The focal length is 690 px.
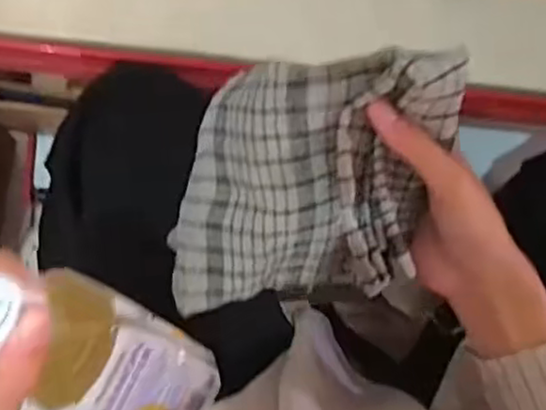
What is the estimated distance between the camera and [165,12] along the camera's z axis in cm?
58.6

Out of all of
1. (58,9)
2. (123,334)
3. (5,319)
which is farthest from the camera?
(58,9)

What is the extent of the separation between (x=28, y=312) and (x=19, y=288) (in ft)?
0.036

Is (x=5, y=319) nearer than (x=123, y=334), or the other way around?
(x=5, y=319)

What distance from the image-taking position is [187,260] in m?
0.373

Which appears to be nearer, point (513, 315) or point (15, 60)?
point (513, 315)

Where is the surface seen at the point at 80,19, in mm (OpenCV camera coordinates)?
(-163, -157, 582)

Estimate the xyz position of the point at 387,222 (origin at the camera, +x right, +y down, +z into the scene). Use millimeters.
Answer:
(57, 9, 345)

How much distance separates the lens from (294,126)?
1.091 feet

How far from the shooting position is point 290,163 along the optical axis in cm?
34.2

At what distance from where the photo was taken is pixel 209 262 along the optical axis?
370 millimetres

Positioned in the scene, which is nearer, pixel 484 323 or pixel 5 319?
pixel 5 319

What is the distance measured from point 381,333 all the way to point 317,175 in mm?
467

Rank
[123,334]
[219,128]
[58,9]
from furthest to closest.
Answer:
[58,9] → [219,128] → [123,334]

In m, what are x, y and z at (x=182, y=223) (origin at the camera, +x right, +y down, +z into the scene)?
(-0.049, 0.010, 0.372)

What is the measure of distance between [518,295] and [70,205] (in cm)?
34.5

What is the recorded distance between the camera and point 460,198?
34.7cm

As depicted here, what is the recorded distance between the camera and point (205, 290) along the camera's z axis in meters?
0.374

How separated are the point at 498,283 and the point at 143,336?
188mm

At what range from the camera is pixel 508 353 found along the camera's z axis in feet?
1.257

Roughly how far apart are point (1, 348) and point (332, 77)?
0.609ft

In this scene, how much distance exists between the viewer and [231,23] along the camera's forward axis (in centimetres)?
59.3

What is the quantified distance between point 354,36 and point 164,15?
169mm
